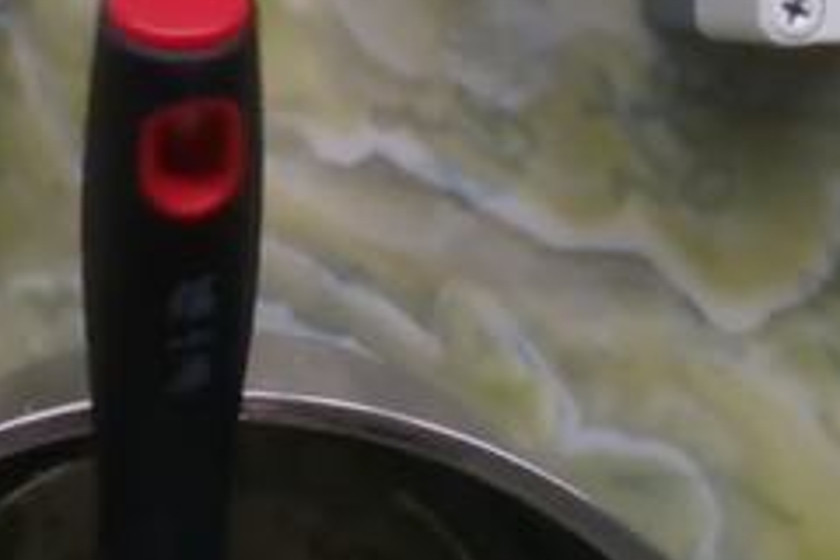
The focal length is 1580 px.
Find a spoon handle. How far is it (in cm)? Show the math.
Location: (166, 281)
Opposite edges: (85, 287), (253, 287)
Apparent size = 253 − 85 = 168 px
Physical size ≈ 2.3 cm
Distance from the camera = focal length × physical size / apparent size = 1580 × 2.3 / 168 = 21.6 cm
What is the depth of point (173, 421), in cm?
22.4
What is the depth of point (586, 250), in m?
0.405
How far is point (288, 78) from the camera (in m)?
0.395
